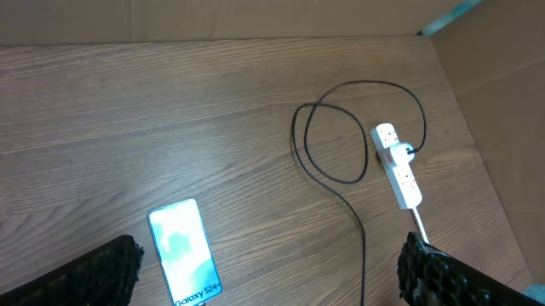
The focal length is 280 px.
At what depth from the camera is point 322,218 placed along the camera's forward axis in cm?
56.6

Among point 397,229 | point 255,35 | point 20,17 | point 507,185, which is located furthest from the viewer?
point 507,185

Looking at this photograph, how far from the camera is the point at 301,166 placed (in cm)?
57.6

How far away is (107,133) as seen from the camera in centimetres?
44.1

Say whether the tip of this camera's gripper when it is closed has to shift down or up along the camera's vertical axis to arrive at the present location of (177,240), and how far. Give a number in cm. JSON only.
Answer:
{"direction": "down", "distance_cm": 10.4}

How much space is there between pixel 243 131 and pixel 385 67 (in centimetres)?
48.5

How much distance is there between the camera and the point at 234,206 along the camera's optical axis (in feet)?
1.627

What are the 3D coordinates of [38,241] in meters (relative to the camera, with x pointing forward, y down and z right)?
(0.372, 0.120, -0.319)

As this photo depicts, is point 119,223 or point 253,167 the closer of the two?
point 119,223

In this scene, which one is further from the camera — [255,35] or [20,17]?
[255,35]

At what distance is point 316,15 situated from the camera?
606 millimetres

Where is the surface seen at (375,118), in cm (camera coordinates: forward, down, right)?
(70.6, -9.0, 26.0)

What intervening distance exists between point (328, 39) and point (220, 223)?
0.527 metres

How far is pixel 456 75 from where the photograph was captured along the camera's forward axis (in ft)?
2.866

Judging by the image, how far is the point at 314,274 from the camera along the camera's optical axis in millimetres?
527

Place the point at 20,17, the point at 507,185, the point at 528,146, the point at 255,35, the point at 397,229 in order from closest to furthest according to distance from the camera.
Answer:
the point at 20,17, the point at 255,35, the point at 397,229, the point at 528,146, the point at 507,185

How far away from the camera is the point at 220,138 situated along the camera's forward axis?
51.8cm

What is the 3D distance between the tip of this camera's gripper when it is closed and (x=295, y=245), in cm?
45.5

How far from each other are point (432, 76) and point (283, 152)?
0.615 meters

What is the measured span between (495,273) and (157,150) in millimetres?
919

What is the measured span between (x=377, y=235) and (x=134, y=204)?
1.625 feet

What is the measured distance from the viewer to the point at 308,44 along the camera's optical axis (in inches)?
26.55

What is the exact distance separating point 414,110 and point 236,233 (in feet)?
2.010

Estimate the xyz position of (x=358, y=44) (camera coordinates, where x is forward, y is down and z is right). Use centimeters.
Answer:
(75.4, -29.9, 23.1)

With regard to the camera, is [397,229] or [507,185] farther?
[507,185]

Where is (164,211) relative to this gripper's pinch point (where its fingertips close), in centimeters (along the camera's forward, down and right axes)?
(34.4, 5.8, -17.2)

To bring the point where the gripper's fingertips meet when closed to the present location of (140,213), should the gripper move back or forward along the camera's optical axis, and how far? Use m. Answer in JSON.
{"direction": "forward", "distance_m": 0.336}
